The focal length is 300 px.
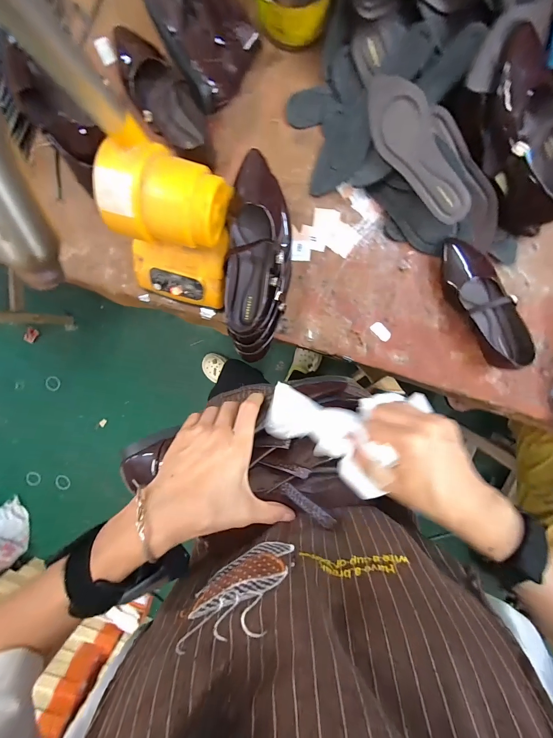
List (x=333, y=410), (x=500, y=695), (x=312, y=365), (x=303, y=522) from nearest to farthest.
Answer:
(x=500, y=695) → (x=303, y=522) → (x=333, y=410) → (x=312, y=365)

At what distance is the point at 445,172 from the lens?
469 millimetres

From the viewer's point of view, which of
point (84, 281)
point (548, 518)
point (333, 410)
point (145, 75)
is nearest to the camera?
point (333, 410)

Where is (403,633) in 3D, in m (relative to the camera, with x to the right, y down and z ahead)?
(0.070, 0.147, 0.168)

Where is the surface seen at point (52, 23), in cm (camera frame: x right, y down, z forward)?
(-18.1, -27.9, 24.6)

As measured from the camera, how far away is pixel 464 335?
0.599m

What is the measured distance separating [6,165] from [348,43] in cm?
54.9

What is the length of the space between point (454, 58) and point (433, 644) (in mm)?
705

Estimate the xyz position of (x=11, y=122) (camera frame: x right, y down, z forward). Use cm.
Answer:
(-46.8, -43.5, 53.6)

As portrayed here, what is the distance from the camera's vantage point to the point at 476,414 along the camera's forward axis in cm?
133.3

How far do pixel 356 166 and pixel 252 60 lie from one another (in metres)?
0.245

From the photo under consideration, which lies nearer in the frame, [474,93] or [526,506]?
[474,93]

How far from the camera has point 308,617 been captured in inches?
6.56

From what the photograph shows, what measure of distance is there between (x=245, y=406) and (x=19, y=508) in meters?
1.814

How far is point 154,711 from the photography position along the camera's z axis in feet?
0.500

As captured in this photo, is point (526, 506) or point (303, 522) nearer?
point (303, 522)

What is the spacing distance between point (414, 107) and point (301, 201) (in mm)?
212

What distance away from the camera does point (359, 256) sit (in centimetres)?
57.4

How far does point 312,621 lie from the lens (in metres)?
0.164

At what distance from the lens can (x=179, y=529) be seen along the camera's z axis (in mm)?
232

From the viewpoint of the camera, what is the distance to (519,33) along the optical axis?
1.386 feet

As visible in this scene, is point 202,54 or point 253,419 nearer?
point 253,419

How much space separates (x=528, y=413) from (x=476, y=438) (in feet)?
1.809
